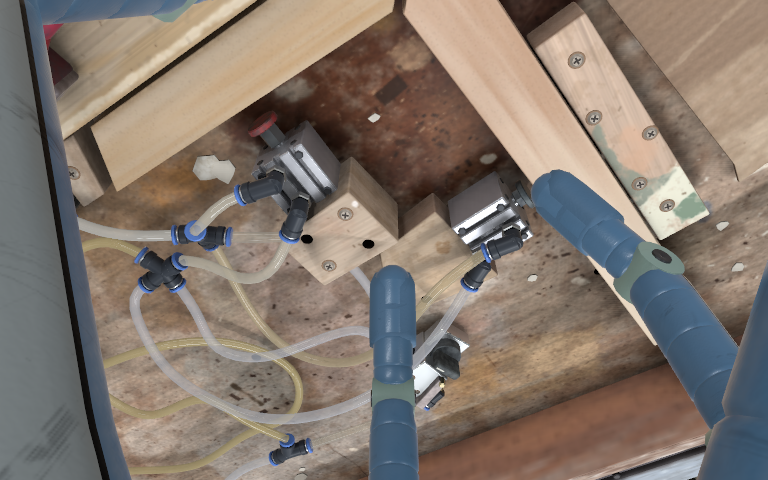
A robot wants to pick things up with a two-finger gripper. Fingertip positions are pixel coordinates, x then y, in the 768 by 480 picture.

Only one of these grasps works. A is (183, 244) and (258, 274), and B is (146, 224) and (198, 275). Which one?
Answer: B

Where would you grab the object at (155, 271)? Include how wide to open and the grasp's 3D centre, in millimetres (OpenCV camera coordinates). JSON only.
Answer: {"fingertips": [[130, 238], [206, 270]], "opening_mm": 65, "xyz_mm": [-177, 12, 502]}

